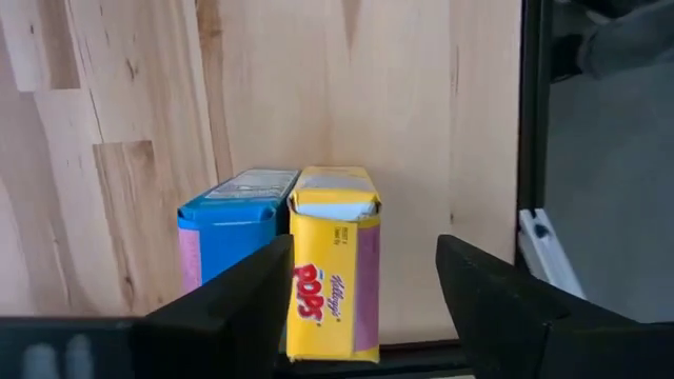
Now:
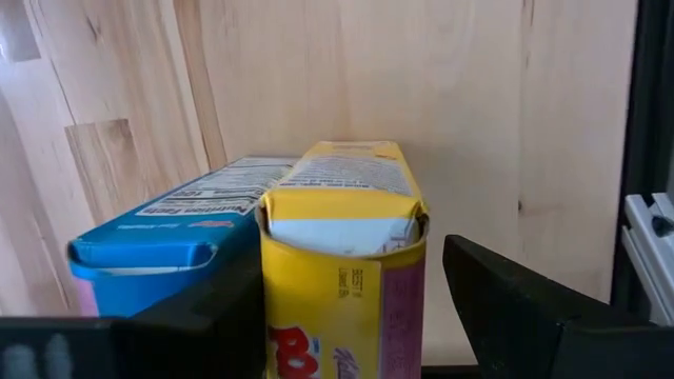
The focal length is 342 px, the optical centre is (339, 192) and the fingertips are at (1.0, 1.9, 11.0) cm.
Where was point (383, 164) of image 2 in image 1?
[356, 179]
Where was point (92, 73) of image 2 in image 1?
[125, 103]
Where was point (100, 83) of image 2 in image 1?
[131, 111]
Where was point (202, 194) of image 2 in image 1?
[241, 187]
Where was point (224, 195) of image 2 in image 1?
[257, 188]
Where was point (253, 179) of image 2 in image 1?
[270, 180]
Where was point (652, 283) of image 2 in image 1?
[535, 270]
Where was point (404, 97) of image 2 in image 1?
[371, 135]
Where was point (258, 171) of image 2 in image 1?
[270, 176]
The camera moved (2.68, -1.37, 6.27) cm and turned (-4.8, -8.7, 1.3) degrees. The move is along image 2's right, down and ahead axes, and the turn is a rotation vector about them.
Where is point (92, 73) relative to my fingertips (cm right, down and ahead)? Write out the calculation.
Same point in image 1: (125, 103)
Lens distortion: small
Without the rotation = (125, 103) rotated by (4.8, 8.7, -1.3) degrees = (185, 84)
Shift in x = 185 - 92 = 93 px
Pixels from centre = 185 - 339 = -154 px
Depth = (focal length * move right - pixels from centre * move ahead) / shift = (342 * 2.68 - (-154) * 6.27) / 93 = (916.56 - (-965.58)) / 93 = 1882.14 / 93 = 20.2 cm
Right of the camera: about -14.8 cm
Down from the camera: about -7.1 cm
From the fingertips = (right, down, depth) - fingertips = (-14.8, -7.1, 20.2) - (1.0, 1.9, 11.0) = (-15.8, -9.0, 9.2) cm
Would closing now pinch that exact spot? no
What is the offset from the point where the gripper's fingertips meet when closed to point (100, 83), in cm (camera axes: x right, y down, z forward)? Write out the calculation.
Same point in image 1: (131, 111)
Lens distortion: small
Without the rotation = (131, 111) rotated by (4.8, 8.7, -1.3) degrees = (191, 91)
Shift in x = 191 - 100 = 91 px
Pixels from centre = 191 - 339 = -148 px
Depth = (focal length * move right - pixels from centre * move ahead) / shift = (342 * 2.68 - (-148) * 6.27) / 91 = (916.56 - (-927.96)) / 91 = 1844.52 / 91 = 20.3 cm
Right of the camera: about -14.4 cm
Down from the camera: about -6.5 cm
From the fingertips = (right, down, depth) - fingertips = (-14.4, -6.5, 20.3) - (1.0, 1.9, 11.0) = (-15.4, -8.4, 9.3) cm
Would closing now pinch that exact spot? no
